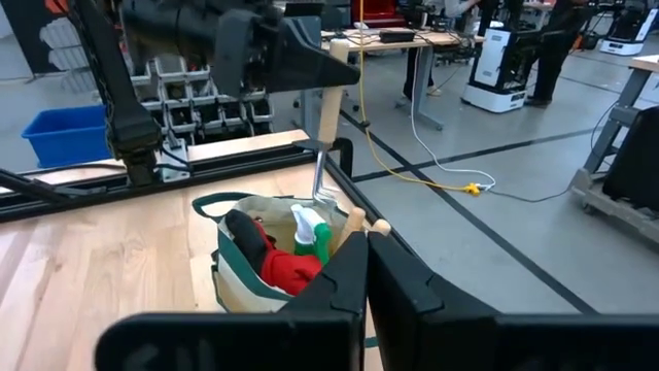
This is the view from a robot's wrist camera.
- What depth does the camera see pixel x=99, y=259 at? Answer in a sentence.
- Pixel x=99, y=259 has a depth from the camera of 0.50 meters.
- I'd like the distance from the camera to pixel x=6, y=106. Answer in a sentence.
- The estimated depth of pixel x=6, y=106 from the camera is 3.09 meters.
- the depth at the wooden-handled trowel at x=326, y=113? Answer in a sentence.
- The range from the camera to the wooden-handled trowel at x=326, y=113 is 0.31 meters.
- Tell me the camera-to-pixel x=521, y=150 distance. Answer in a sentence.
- The range from the camera to pixel x=521, y=150 is 2.73 meters.
